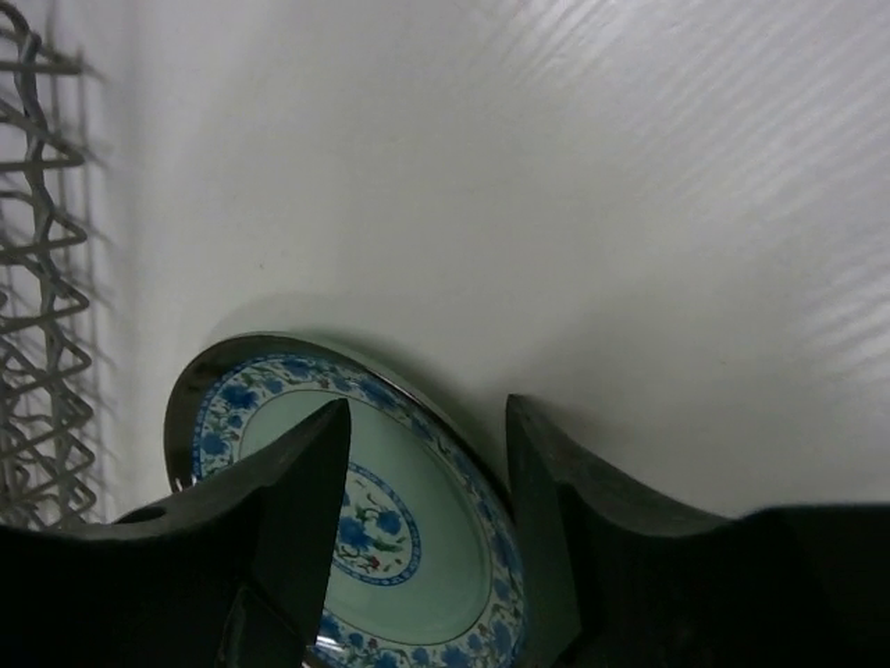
Left or right: which way does the small dark-rimmed plate at (417, 536) travel to reach the rack at (35, 279) in this shot?
1. left
2. right
Answer: 1. left
For moving the small dark-rimmed plate at (417, 536) to the rack at (35, 279), state the direction in the image: up or down.
1. up
2. down
Answer: 1. up
